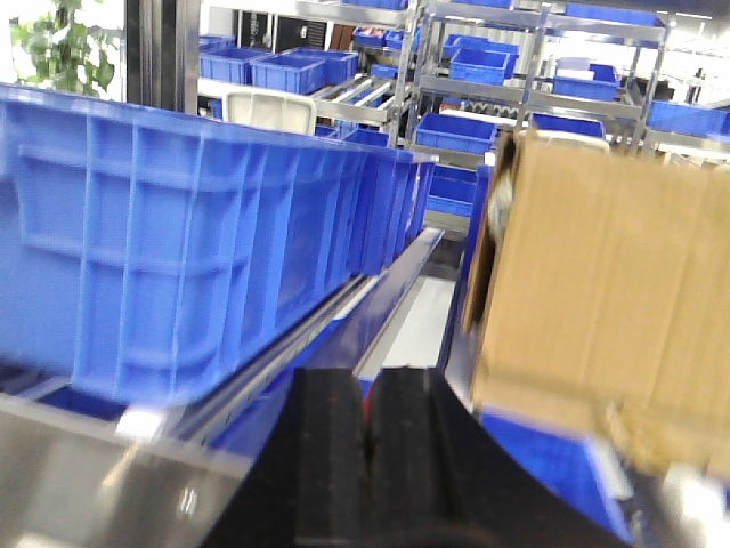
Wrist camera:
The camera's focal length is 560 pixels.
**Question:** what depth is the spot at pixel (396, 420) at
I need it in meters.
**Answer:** The spot at pixel (396, 420) appears at a camera distance of 0.094 m.

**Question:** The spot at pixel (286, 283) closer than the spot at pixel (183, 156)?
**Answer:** No.

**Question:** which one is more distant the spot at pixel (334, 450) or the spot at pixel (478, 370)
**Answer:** Seen from the camera, of the spot at pixel (334, 450) and the spot at pixel (478, 370) the further one is the spot at pixel (478, 370).

